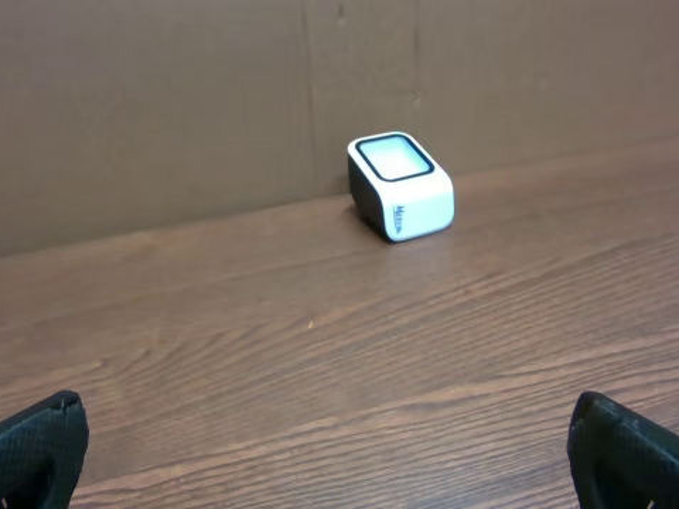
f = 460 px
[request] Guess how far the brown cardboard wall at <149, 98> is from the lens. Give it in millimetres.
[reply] Approx. 537mm
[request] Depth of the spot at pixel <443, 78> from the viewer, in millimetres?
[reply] Approx. 623mm
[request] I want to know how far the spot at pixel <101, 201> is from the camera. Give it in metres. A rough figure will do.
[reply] Approx. 0.57m
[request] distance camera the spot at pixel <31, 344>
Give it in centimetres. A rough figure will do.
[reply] Approx. 40cm
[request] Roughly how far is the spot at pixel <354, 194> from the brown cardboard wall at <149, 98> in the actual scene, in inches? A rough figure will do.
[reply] Approx. 11in
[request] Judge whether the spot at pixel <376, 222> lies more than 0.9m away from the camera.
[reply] No
